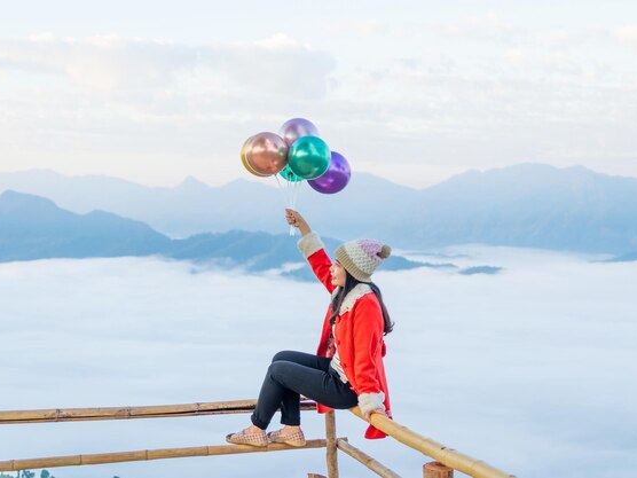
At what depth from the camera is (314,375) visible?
159 inches

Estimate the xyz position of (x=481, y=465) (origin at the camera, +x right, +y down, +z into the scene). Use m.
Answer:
(0.48, 0.67, 2.88)

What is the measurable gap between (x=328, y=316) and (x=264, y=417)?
53 centimetres

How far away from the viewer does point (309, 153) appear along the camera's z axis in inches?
187

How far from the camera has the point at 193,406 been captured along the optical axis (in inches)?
180

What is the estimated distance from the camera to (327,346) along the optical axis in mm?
4286

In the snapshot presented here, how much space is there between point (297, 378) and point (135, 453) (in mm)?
1007

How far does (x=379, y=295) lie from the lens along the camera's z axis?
395cm

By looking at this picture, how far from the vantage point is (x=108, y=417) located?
4.47m

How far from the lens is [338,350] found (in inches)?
155

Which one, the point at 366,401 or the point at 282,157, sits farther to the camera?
the point at 282,157

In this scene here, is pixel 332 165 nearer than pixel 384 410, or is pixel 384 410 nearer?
pixel 384 410

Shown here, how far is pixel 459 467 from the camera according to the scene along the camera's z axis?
3.01 metres

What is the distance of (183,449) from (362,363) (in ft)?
4.24

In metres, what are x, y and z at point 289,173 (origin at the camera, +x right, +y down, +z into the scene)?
(-0.15, -0.33, 5.02)

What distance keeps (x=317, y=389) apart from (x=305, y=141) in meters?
1.34

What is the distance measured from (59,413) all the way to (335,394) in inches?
51.3

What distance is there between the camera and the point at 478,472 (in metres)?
2.86

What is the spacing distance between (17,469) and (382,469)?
163 cm

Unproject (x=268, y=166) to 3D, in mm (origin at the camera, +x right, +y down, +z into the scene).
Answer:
(-250, -362, 4911)
